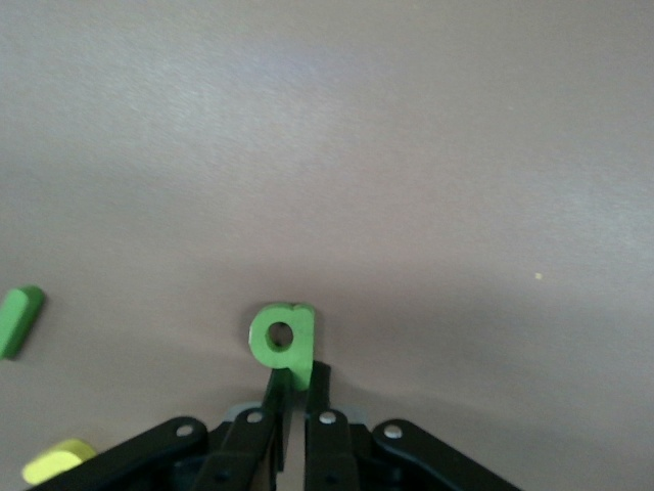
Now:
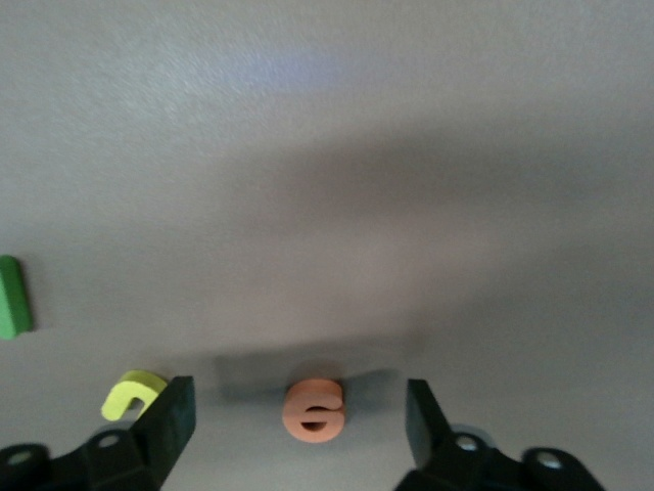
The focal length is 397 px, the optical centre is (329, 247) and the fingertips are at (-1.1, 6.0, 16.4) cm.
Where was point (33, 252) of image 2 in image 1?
[63, 296]
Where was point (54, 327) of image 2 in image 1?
[33, 367]
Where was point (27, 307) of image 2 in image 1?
[23, 338]
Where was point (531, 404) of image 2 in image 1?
out of view
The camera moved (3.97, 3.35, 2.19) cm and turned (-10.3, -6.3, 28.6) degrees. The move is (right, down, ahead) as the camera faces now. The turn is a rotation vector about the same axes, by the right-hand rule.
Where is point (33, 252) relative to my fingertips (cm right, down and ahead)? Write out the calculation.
Match in image 1: (63, 296)
Lens distortion: small
With the camera's turn undone = (63, 296) rotated by (10.3, 6.3, -28.6) degrees = (161, 327)
Shift in x = 161 − 33 = 128 px
Pixels from centre = 161 − 329 = -168 px
Depth = (focal length × move right − pixels from centre × move ahead) ÷ shift = (397 × 3.97 − (-168) × 2.19) ÷ 128 = (1576.09 − (-367.92)) ÷ 128 = 1944.01 ÷ 128 = 15.2 cm
Right of the camera ≈ -11.5 cm
Down from the camera ≈ 0.2 cm
From the fingertips = (right, down, depth) − fingertips = (-11.5, 0.2, 15.2) − (-1.1, 6.0, 16.4) = (-10.4, -5.8, -1.2) cm
Would closing now pinch that exact spot? no
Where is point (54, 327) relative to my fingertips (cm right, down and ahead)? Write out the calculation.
Match in image 1: (33, 367)
Lens distortion: small
With the camera's turn undone = (33, 367) rotated by (10.3, 6.3, -28.6) degrees = (174, 391)
Shift in x = 174 − 54 = 120 px
Pixels from centre = 174 − 329 = -155 px
Depth = (focal length × move right − pixels from centre × move ahead) ÷ shift = (397 × 3.97 − (-155) × 2.19) ÷ 120 = (1576.09 − (-339.45)) ÷ 120 = 1915.54 ÷ 120 = 16.0 cm
Right of the camera = (x − centre x) × depth ÷ focal length = (54 − 329) × 16.0 ÷ 397 = -11.1 cm
Down from the camera = (y − centre y) × depth ÷ focal length = (327 − 247) × 16.0 ÷ 397 = 3.2 cm
From the fingertips = (right, down, depth) − fingertips = (-11.1, 3.2, 16.0) − (-1.1, 6.0, 16.4) = (-10.0, -2.8, -0.4) cm
Would closing now pinch that exact spot? no
